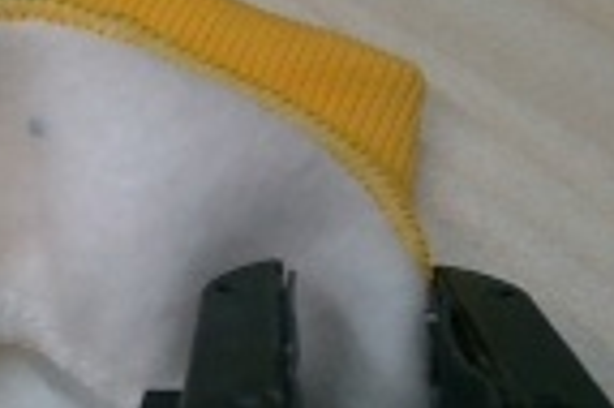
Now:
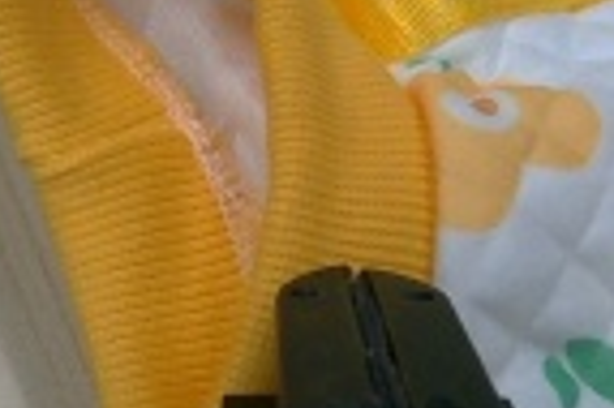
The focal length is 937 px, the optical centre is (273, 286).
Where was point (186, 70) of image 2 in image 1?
out of view
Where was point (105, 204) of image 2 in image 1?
out of view
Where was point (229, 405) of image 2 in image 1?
on the gripper
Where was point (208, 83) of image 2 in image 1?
out of view
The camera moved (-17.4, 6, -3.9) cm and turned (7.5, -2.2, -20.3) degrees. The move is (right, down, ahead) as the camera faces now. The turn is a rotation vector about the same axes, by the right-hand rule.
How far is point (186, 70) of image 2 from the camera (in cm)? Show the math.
In image 1: out of view, so can't triangulate
Estimated depth ≈ 10.8 cm
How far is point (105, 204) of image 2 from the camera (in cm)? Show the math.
In image 1: out of view, so can't triangulate
Estimated depth ≈ 10.2 cm
